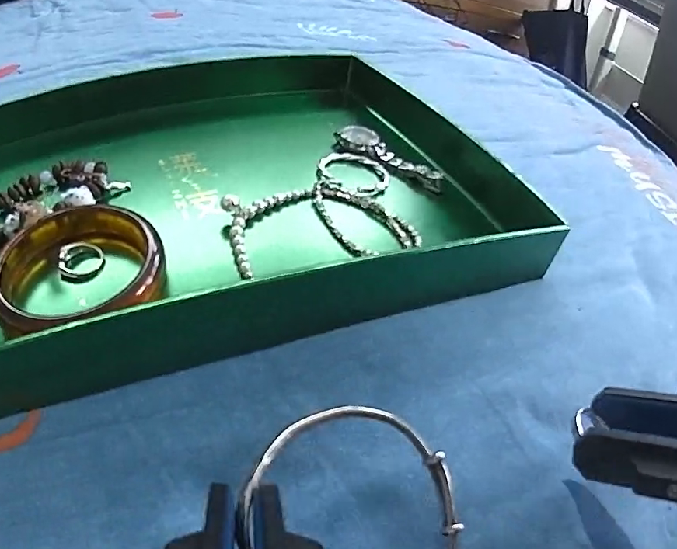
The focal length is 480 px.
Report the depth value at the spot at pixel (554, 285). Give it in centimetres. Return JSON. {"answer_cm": 23.3}
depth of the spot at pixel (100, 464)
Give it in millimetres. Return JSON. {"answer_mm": 128}
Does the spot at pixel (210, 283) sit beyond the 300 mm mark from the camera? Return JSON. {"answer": false}
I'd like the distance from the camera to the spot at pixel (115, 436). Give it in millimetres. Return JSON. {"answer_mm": 136}
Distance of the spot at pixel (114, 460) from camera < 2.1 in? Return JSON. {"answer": false}
